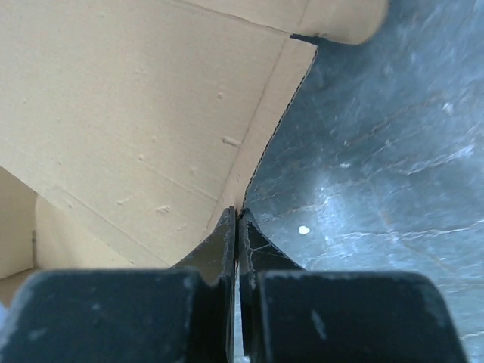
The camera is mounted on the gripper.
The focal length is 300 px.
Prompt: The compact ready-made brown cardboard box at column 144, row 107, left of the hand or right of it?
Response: Left.

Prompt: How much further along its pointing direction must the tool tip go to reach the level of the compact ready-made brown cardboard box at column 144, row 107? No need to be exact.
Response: 92 millimeters.

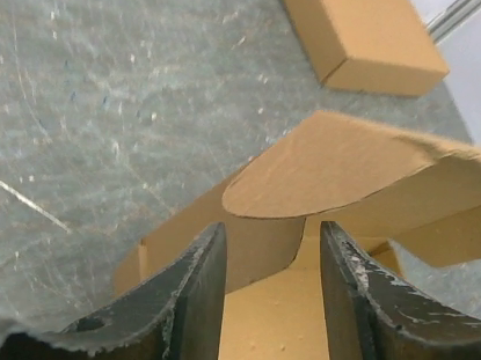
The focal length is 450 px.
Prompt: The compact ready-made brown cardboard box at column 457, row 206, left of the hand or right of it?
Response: Right.

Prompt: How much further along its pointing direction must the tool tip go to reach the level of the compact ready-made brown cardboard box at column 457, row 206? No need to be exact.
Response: 118 millimeters.

